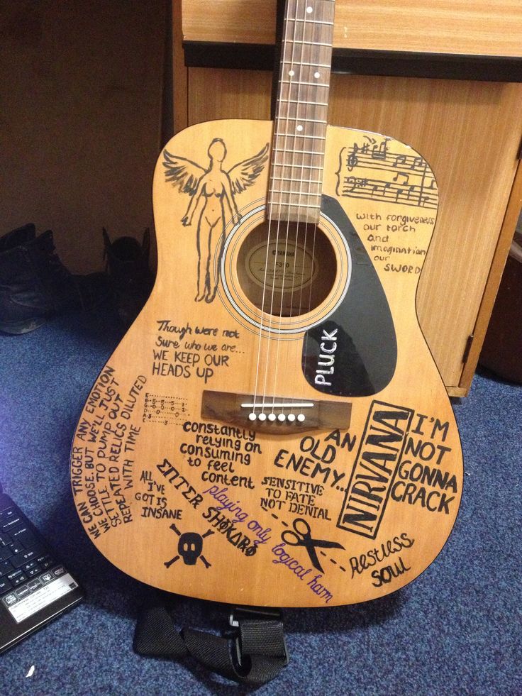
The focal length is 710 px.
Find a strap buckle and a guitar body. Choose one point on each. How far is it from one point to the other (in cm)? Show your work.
Strap buckle: at (261, 617), depth ≈ 79.8 cm
Guitar body: at (284, 362), depth ≈ 76.6 cm
Difference across the image ≈ 28.7 cm
Depth difference = 79.8 - 76.6 = 3.2 cm
Straight-line distance = sqrt(difference across the image^2 + depth difference^2) = sqrt(28.7^2 + 3.2^2) = 28.9 cm
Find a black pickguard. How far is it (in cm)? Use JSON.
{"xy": [352, 328], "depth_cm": 76.5}
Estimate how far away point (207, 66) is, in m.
0.911
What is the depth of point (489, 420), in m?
1.159
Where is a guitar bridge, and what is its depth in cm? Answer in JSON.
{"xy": [275, 412], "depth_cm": 76.7}
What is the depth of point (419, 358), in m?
0.766
